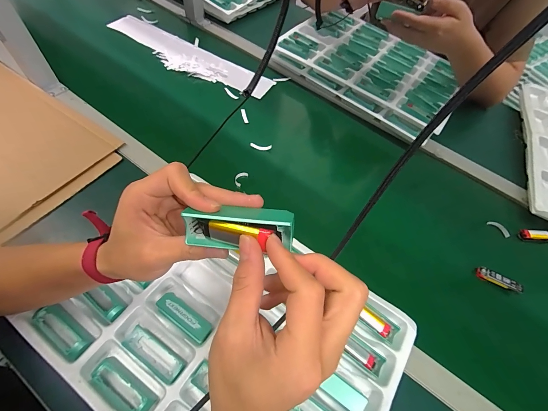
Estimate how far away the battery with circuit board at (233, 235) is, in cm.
18.9
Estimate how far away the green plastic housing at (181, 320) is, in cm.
36.7
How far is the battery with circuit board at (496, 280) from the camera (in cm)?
46.5
